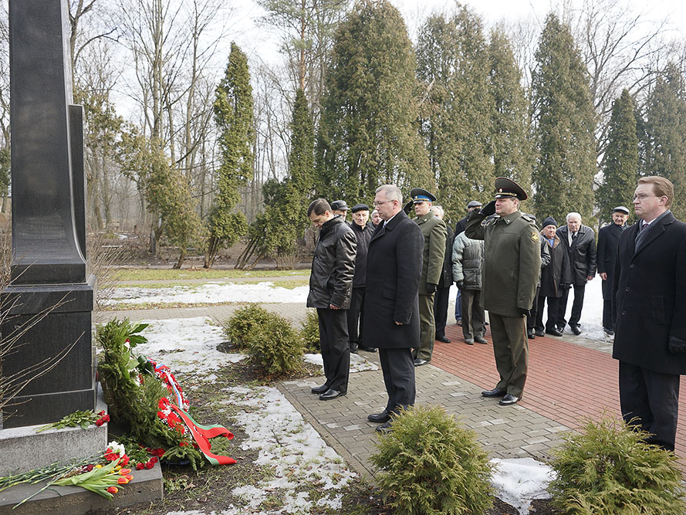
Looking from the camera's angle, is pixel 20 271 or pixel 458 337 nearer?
pixel 20 271

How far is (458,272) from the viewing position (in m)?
8.36

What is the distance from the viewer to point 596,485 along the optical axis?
2784 millimetres

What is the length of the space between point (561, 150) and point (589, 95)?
388 centimetres

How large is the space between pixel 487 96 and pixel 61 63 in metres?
24.6

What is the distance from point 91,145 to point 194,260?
750 centimetres

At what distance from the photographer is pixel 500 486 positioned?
11.1 ft

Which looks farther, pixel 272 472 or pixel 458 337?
pixel 458 337

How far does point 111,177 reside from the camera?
133 ft

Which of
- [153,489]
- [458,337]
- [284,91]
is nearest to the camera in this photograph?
[153,489]

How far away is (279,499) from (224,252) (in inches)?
995

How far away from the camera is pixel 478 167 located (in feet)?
81.8

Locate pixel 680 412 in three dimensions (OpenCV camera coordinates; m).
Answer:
(3.44, 1.58, 5.02)

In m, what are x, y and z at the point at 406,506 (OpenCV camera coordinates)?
(0.37, 1.44, 2.90)

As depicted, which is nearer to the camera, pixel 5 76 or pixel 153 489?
pixel 153 489

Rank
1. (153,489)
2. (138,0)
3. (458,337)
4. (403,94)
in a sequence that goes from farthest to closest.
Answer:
(138,0)
(403,94)
(458,337)
(153,489)

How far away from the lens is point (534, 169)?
27.2 m

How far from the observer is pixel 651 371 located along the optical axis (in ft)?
11.8

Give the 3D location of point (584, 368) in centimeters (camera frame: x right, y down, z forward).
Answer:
(326, 150, 670)

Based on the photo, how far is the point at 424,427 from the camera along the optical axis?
10.3 feet

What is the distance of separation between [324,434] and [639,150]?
111 feet

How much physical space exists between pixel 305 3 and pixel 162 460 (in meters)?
28.2

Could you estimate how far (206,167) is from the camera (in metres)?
31.5
